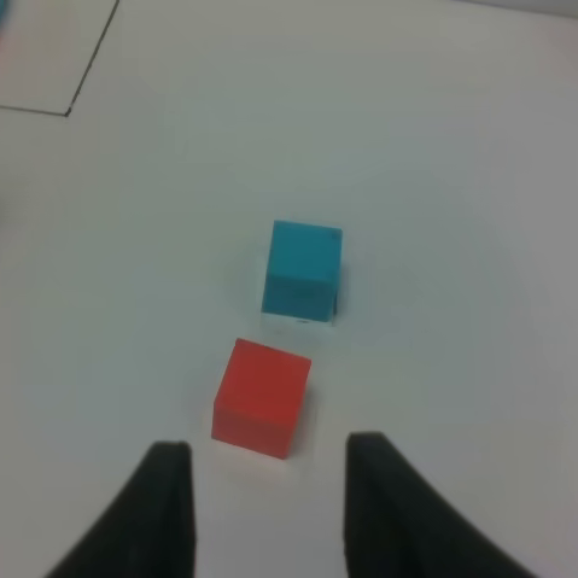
<question>Give me the width of the cyan cube at (304, 268), please. Measure in mm.</question>
<answer>~42mm</answer>
<question>Who's closer to the camera, the template or the red cube at (262, 395)?</question>
<answer>The red cube</answer>
<question>Quick check: how far is the template at (30, 65) from the red cube at (262, 395), in mm?</question>
<answer>~342mm</answer>
